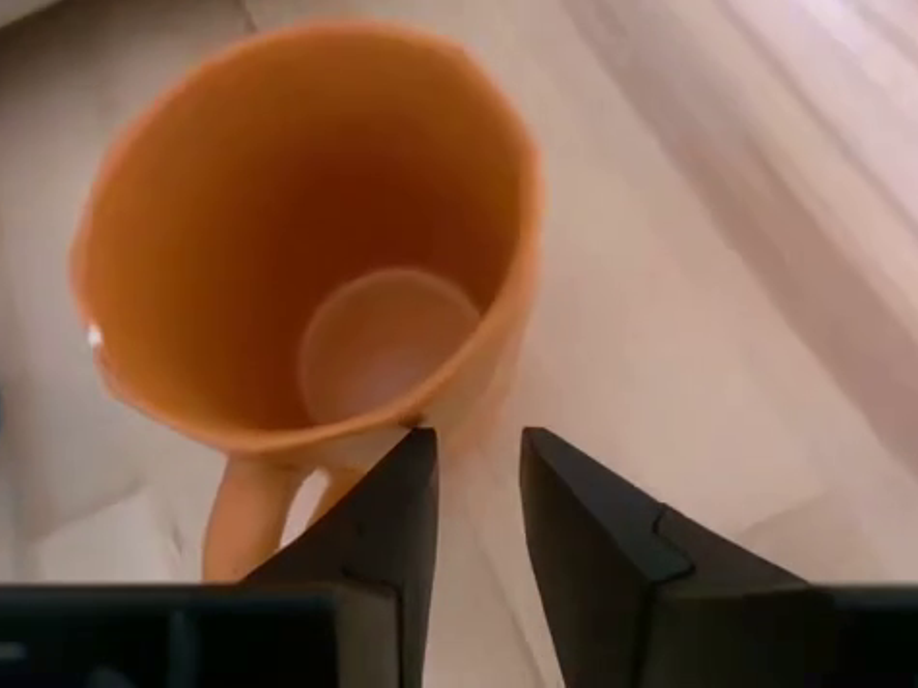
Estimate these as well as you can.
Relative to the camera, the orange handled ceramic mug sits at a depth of 17.4 centimeters.
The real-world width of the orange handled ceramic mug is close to 8.6 centimeters.
